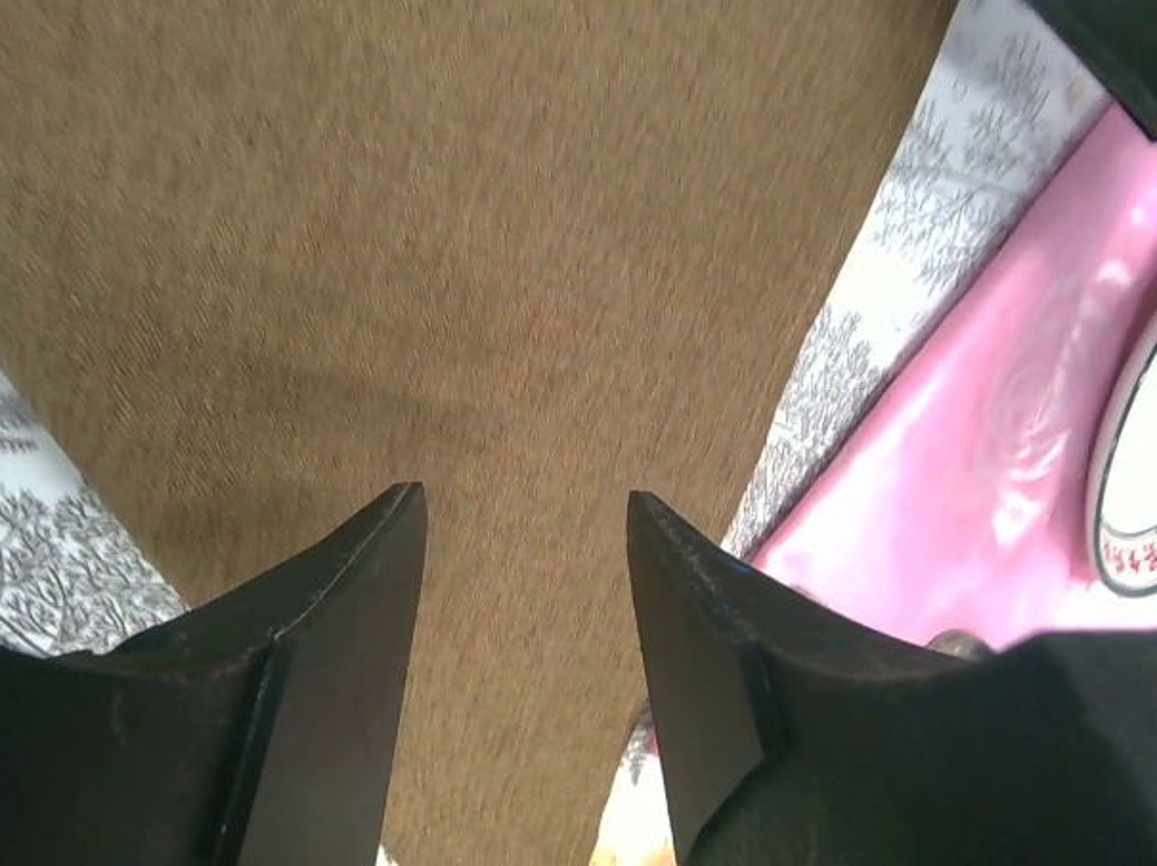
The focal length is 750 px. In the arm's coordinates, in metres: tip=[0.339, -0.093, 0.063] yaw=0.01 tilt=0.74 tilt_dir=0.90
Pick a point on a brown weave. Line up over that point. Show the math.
Brown weave: pixel (312, 226)
Going straight down, the gripper lands at: (440, 439)
Gap right in the picture ≈ -0.027 m
Gap up in the picture ≈ 0.051 m
Picture right, in the arm's axes = (cos(yaw), sin(yaw)) = (cos(0.01), sin(0.01)) = (1.000, 0.010)
Picture up, in the arm's axes = (-sin(yaw), cos(yaw)) = (-0.010, 1.000)
Move = gap right × picture right + gap up × picture up = -0.027 × (1.000, 0.010) + 0.051 × (-0.010, 1.000) = (-0.028, 0.051) m
New position = tip + move = (0.339, -0.093) + (-0.028, 0.051) = (0.311, -0.042) m
Length of the move = √((-0.028)² + 0.051²) = 0.058 m
Lined up before moving (within 0.02 m)? 0.058 ≥ 0.02, so no
